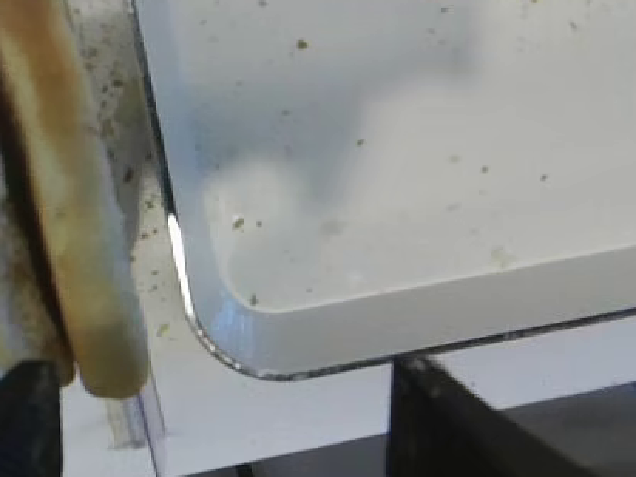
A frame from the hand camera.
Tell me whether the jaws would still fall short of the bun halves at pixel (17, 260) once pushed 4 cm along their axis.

No.

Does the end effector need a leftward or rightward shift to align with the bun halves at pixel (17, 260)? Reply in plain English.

Relative to my fingers, the bun halves at pixel (17, 260) is on my left.

